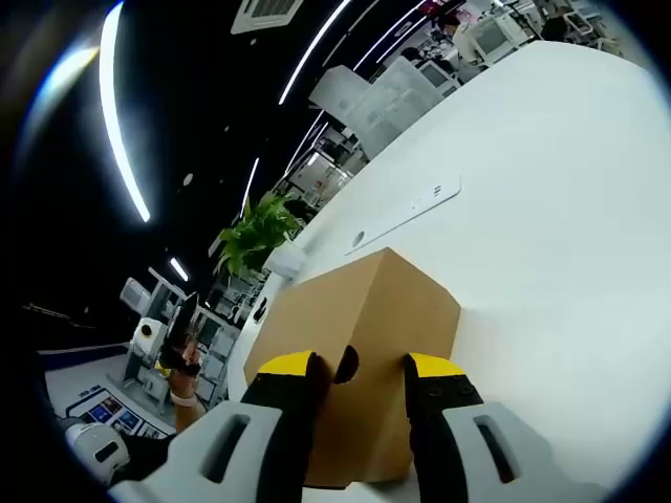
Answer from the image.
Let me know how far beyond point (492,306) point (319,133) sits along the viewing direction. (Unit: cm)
448 cm
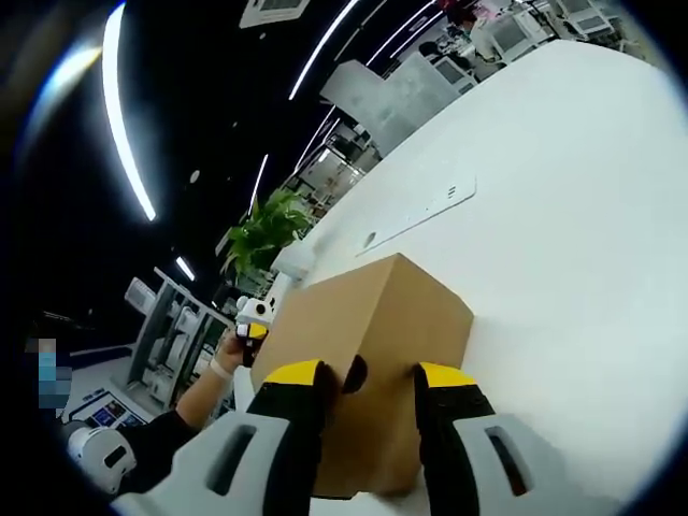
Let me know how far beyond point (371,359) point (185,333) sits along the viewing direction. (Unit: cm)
220 cm
